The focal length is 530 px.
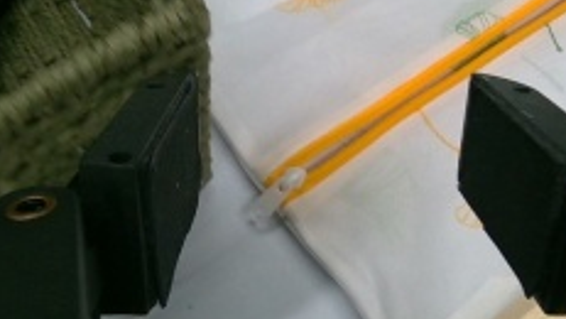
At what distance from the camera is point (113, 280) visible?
3.23 inches

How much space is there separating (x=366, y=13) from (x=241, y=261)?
0.125 metres

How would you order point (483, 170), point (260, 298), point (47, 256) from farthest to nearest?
point (260, 298) → point (483, 170) → point (47, 256)

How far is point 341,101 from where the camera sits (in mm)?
229

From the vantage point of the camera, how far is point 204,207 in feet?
0.704

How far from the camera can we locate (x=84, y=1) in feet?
0.706

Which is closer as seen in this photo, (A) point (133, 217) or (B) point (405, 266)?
(A) point (133, 217)

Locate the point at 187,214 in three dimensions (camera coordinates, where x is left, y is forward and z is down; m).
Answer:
(0.018, 0.100, 0.010)

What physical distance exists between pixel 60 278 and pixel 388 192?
0.167 m

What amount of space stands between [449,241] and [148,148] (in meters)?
0.161

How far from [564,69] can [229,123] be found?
0.159 metres

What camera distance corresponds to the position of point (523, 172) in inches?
3.46

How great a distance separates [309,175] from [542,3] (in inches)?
5.87

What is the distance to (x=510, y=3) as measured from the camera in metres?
0.252

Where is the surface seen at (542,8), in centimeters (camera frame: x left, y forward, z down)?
(-12.9, 25.3, -7.4)

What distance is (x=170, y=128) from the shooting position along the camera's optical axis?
8.7 cm

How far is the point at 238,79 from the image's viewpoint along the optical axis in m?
0.233

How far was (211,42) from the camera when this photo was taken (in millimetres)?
237

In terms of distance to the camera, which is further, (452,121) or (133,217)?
(452,121)

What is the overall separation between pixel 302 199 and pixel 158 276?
133 mm

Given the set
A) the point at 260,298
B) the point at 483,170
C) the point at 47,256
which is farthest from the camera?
the point at 260,298

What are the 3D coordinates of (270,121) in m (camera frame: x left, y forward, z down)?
(0.005, 0.227, -0.017)

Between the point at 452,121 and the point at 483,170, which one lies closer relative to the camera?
the point at 483,170
